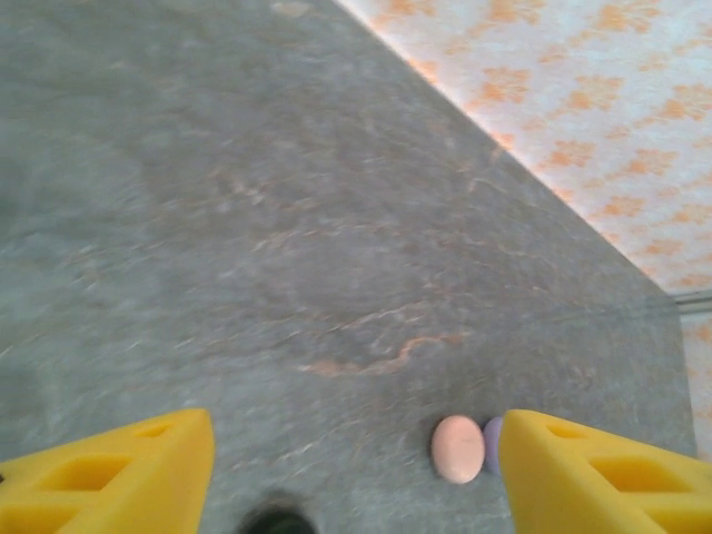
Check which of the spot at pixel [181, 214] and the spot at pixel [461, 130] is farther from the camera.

spot at pixel [461, 130]

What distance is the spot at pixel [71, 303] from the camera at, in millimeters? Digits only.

215

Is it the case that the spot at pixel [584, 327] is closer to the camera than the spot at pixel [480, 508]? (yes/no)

no

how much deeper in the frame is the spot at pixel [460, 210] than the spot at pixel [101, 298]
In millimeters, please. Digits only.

209

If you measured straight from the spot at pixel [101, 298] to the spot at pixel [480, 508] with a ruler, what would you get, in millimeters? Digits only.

328

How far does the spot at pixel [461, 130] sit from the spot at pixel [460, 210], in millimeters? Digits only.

96

